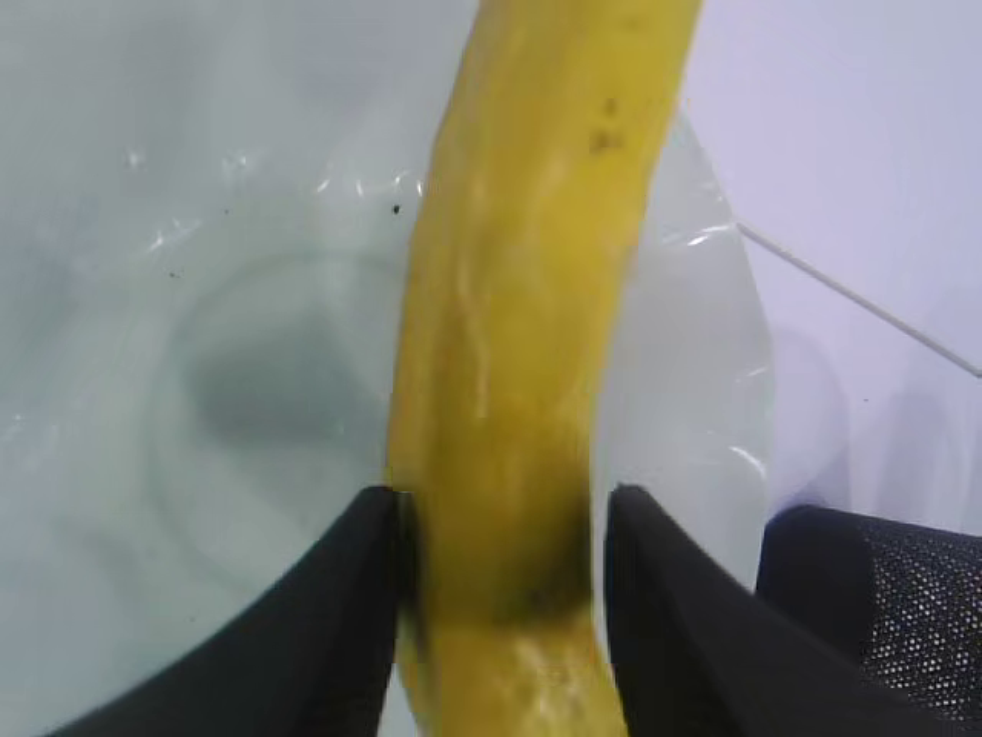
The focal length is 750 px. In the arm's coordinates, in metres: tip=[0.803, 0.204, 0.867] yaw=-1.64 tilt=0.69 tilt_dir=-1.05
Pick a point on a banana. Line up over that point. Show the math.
Banana: at (560, 108)
Spot straight below the gripper: (506, 542)
Gap right in the image ≈ -0.003 m
Gap up in the image ≈ 0.064 m
Image right, in the arm's axes = (cos(yaw), sin(yaw)) = (cos(-1.64), sin(-1.64)) = (-0.069, -0.998)
Image up, in the arm's axes = (-sin(yaw), cos(yaw)) = (0.998, -0.069)
Move = gap right * image right + gap up * image up = -0.003 * (-0.069, -0.998) + 0.064 * (0.998, -0.069) = (0.064, -0.001) m
Goal = tip + move = (0.803, 0.204) + (0.064, -0.001) = (0.867, 0.203) m
Length of the move = sqrt(0.064^2 + (-0.001)^2) = 0.064 m
Lined up before moving (within 0.02 m)? 0.064 >= 0.02, so no
